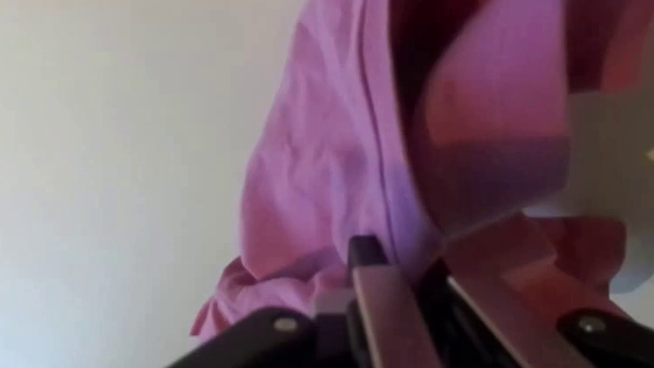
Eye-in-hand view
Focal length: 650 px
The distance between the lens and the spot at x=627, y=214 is 11.0 in.
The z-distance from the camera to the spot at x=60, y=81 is 12.4 in.
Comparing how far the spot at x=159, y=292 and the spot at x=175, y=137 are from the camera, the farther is the spot at x=159, y=292.
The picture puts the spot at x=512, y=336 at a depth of 4.4 in.
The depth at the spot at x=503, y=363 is 4.3 in.
